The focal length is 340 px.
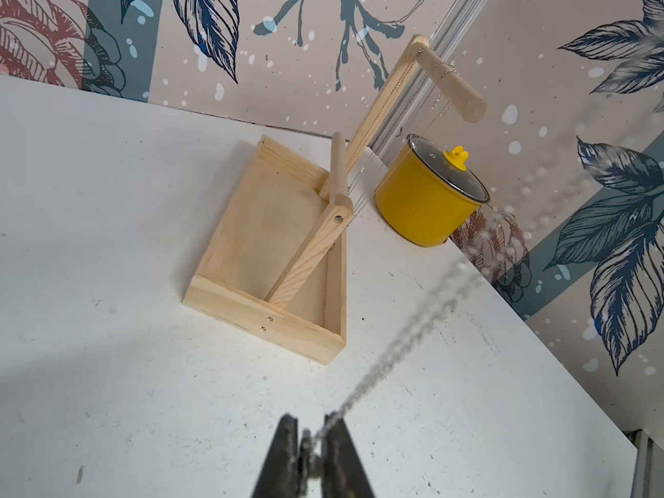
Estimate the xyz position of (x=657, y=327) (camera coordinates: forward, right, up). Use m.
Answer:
(0.585, 0.509, -0.114)

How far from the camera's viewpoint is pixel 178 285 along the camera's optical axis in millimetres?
312

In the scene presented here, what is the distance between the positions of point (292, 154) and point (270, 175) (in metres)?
0.048

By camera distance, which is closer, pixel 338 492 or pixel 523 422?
pixel 338 492

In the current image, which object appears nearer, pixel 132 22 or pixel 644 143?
pixel 132 22

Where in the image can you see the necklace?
(404,336)

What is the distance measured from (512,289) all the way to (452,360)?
0.347 m

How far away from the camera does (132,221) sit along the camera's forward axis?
1.079 ft

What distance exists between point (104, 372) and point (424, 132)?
30.84 inches

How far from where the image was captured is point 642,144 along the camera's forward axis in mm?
562

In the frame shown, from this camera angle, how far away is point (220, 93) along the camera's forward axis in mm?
574

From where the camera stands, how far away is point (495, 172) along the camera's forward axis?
72.5 cm

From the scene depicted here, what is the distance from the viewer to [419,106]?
2.735ft

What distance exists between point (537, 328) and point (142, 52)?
81.9 centimetres

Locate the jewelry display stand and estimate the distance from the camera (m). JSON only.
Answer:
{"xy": [260, 320], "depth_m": 0.310}

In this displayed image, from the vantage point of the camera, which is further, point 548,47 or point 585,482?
point 548,47

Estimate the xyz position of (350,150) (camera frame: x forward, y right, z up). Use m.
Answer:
(0.507, 0.025, 0.137)

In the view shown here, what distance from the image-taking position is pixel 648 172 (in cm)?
56.1

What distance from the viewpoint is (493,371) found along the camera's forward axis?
497 millimetres
